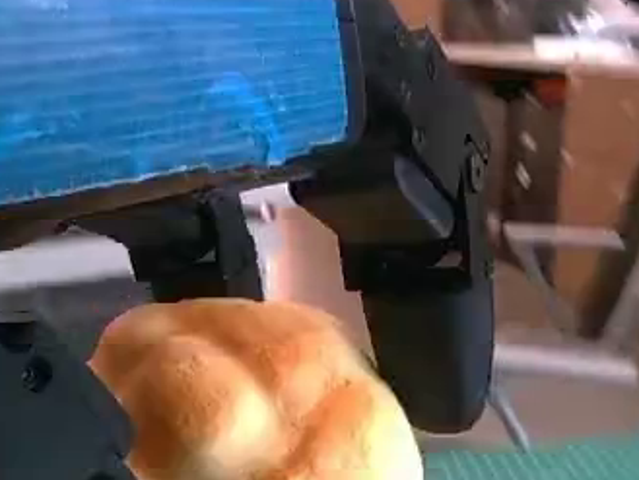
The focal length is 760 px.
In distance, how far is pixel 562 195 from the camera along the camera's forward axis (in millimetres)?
2693

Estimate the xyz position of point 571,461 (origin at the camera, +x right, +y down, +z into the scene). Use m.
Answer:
(0.159, 0.140, 0.466)

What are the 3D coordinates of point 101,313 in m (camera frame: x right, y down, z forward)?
(-0.438, 0.151, 1.548)

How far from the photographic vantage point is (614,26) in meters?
2.929

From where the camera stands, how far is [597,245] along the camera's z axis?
4.564 ft

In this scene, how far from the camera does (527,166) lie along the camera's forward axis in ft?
9.860

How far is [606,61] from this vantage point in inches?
95.89

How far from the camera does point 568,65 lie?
262.0cm

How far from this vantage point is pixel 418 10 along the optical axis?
3.893 metres

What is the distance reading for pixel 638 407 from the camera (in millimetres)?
914

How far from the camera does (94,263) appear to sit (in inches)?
46.12

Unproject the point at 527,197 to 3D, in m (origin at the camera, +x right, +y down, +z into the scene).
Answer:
(0.830, -0.168, 3.025)
